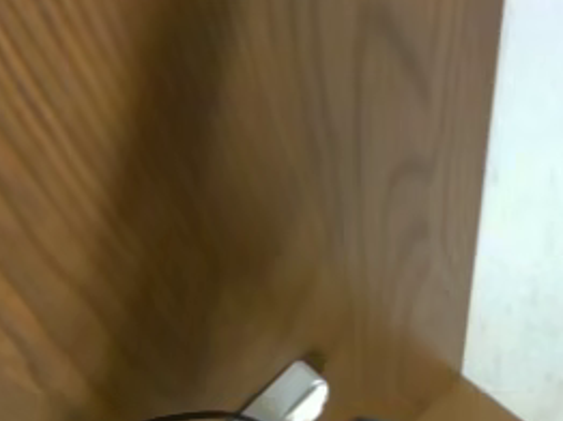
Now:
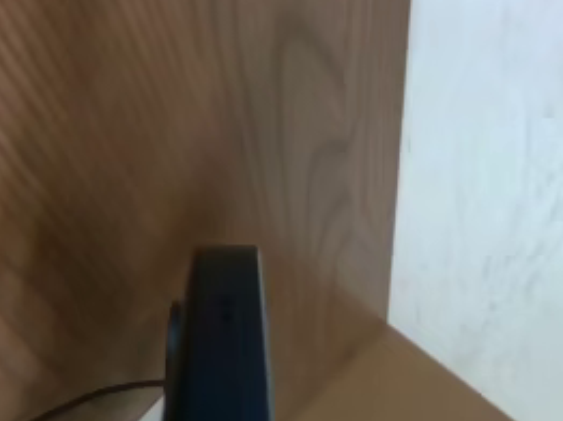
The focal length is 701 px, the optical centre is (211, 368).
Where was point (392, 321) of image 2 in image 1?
[466, 371]
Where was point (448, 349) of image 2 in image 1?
[529, 403]
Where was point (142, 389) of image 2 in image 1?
out of view
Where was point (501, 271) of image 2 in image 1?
out of view
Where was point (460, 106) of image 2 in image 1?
[556, 123]
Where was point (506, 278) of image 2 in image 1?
out of view
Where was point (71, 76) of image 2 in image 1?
[129, 50]
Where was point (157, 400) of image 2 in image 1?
out of view
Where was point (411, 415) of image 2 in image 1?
out of view
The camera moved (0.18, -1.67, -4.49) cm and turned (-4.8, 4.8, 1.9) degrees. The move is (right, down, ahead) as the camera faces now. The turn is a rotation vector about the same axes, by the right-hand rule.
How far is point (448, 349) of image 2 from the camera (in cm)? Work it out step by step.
Same point in image 1: (529, 403)
Lens distortion: small
With the camera's turn undone = (529, 403) rotated by (4.8, -4.8, -1.9) degrees = (461, 335)
Parallax in y = 335 - 349 = -14 px
Pixels from centre = 335 - 368 = -33 px
Depth = (focal length * move down - pixels from centre * move ahead) / parallax = (701 * (-1.67) - (-33) * (-4.49)) / (-14) = (-1170.67 - 148.17) / (-14) = -1318.84 / (-14) = 94.2 cm
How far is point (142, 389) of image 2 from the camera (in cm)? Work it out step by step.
Same point in image 1: out of view, so can't triangulate
Estimated depth: about 56.0 cm
